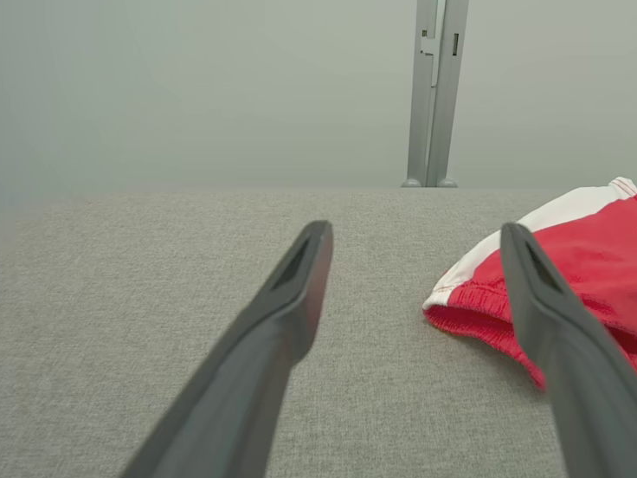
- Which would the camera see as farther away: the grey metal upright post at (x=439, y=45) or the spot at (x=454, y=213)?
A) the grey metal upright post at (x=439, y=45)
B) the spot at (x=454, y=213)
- A
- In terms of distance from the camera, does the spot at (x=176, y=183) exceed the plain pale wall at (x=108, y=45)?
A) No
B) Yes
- B
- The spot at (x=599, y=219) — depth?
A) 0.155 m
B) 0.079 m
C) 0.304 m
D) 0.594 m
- C
